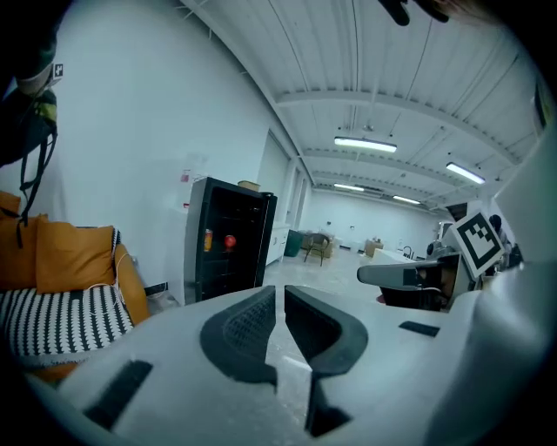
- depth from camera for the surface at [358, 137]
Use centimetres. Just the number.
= 223
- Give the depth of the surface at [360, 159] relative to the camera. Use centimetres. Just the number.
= 289
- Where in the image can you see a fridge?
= [228, 235]
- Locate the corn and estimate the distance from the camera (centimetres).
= corn not found
